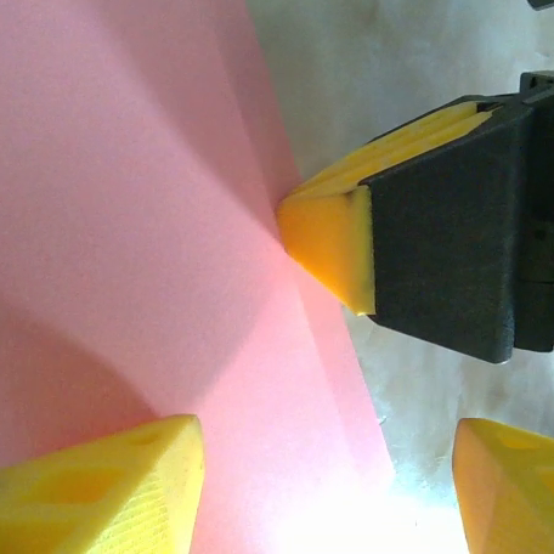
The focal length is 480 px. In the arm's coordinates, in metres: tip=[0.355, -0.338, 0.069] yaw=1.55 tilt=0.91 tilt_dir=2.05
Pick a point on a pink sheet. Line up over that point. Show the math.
Pink sheet: pixel (123, 289)
Where the gripper would land: (188, 386)
Error right in the image ≈ -0.018 m
Error up in the image ≈ 0.028 m
Image right, in the arm's axes = (cos(yaw), sin(yaw)) = (cos(1.55), sin(1.55)) = (0.021, 1.000)
Image up, in the arm's axes = (-sin(yaw), cos(yaw)) = (-1.000, 0.021)
Move = error right * image right + error up * image up = -0.018 * (0.021, 1.000) + 0.028 * (-1.000, 0.021) = (-0.028, -0.017) m
Goal = tip + move = (0.355, -0.338) + (-0.028, -0.017) = (0.327, -0.355) m
Length of the move = sqrt((-0.028)^2 + (-0.017)^2) = 0.033 m
Lined up to begin with (within 0.02 m)? 0.033 >= 0.02, so no
